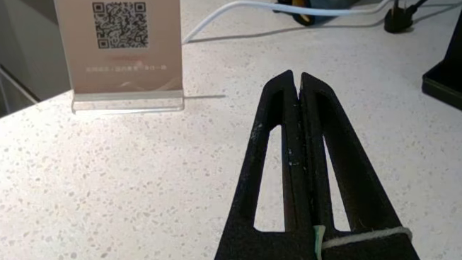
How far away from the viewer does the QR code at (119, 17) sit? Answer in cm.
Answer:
39 centimetres
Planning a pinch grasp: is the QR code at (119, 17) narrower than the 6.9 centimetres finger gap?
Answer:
Yes
